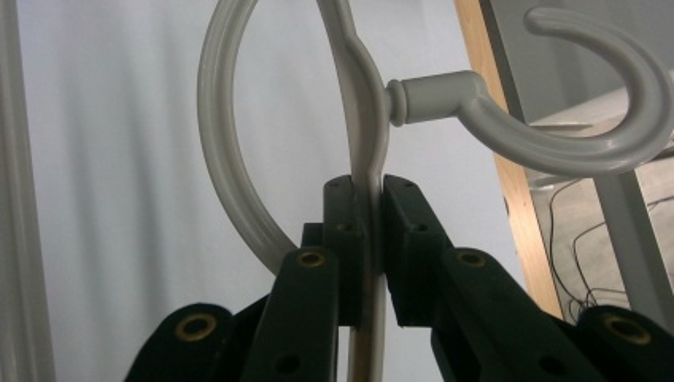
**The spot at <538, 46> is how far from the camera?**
roughly 156.2 cm

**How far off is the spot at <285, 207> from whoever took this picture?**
roughly 24.3 cm

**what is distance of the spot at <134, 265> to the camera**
roughly 18.7 cm

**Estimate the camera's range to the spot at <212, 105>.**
roughly 11.1 cm

